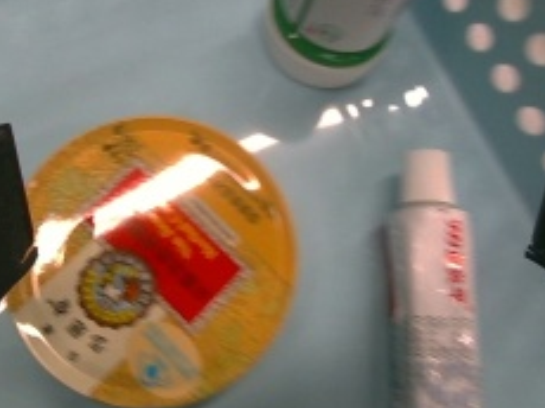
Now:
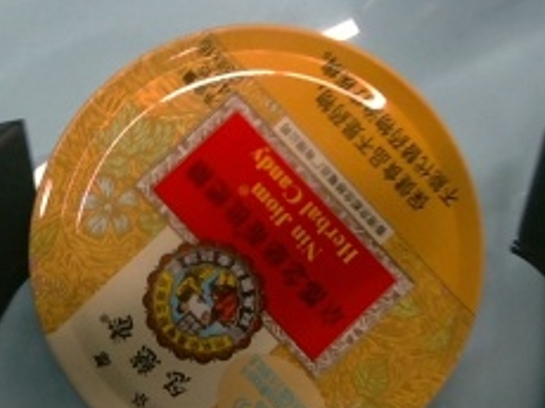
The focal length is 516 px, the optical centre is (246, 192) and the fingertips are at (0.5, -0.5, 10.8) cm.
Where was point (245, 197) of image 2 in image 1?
[142, 220]
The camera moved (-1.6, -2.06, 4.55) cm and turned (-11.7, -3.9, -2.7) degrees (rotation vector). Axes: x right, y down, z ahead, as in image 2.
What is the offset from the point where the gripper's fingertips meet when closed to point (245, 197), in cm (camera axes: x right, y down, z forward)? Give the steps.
In image 1: (142, 220)
Lens distortion: small
Without the rotation = (142, 220) rotated by (11.7, 3.9, 2.7) degrees = (179, 110)
Shift in y = 110 - 197 = -87 px
Pixels from centre = 110 - 192 = -82 px
Depth = (focal length * move down - pixels from centre * move ahead) / shift = (516 * (-2.06) - (-82) * 4.55) / (-87) = (-1062.96 - (-373.1)) / (-87) = -689.86 / (-87) = 7.9 cm
Right of the camera = (x - centre x) * depth / focal length = (245 - 246) * 7.9 / 516 = 0.0 cm
Down from the camera = (y - centre y) * depth / focal length = (197 - 192) * 7.9 / 516 = 0.1 cm
Offset = (right, down, depth) - fingertips = (0.0, 0.1, 7.9) - (0.5, -0.5, 10.8) = (-0.5, 0.6, -2.9) cm
Between the fingers? maybe
